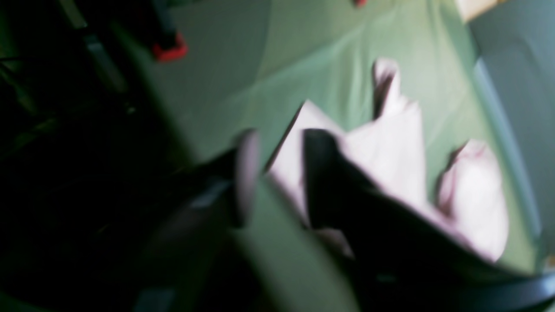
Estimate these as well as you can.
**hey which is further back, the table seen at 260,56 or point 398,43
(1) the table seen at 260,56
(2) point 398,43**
(2) point 398,43

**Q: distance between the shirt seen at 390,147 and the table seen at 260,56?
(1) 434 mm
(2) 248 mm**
(2) 248 mm

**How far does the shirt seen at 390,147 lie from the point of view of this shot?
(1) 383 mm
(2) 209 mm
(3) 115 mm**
(1) 383 mm

